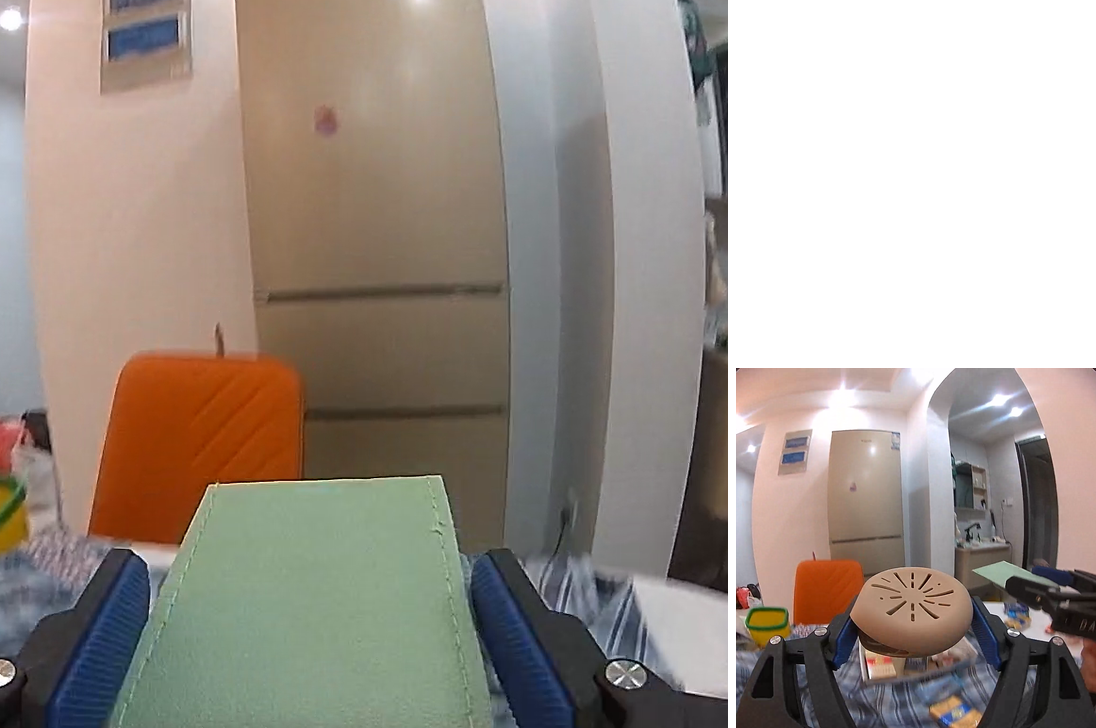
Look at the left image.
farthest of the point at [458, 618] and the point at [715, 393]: The point at [715, 393].
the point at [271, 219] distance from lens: 114 cm.
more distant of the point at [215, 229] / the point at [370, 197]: The point at [215, 229].
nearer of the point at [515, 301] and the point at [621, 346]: The point at [621, 346].
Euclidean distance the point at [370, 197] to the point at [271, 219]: 20 cm.
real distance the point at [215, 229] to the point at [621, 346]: 117 cm.
